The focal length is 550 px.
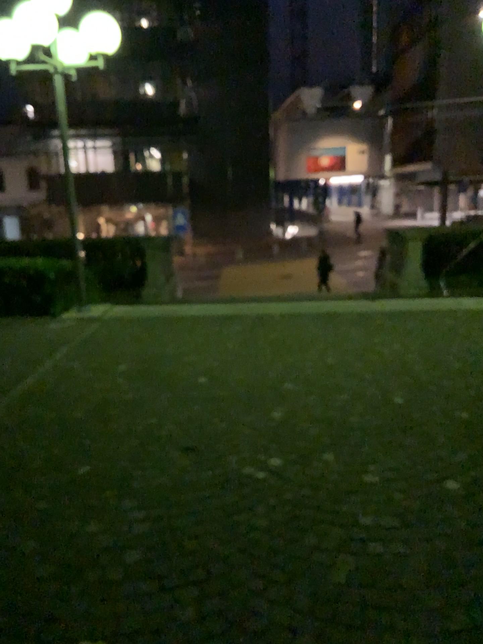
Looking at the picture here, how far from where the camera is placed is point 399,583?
2.17 metres

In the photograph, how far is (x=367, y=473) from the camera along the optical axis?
3041 mm

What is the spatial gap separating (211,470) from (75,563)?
3.13 feet

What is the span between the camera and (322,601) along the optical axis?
2080mm

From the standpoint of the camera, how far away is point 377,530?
2.51m

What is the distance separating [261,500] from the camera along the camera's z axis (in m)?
2.79

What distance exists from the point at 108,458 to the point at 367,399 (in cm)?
196

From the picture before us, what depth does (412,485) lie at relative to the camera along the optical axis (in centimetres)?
290

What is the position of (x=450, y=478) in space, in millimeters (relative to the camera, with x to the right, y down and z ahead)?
(1139, 885, 2963)

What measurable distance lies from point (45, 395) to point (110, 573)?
2.41 metres

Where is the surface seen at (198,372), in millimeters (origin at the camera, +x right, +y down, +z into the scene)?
(-377, 519, 4941)

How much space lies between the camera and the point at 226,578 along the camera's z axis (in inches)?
87.7

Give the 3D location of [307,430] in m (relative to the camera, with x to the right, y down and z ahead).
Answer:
(0.44, 0.77, 3.64)

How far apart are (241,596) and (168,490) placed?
897mm

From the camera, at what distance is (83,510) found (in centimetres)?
276

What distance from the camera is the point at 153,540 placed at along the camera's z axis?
250 centimetres

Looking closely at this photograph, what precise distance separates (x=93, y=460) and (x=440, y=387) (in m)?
2.71
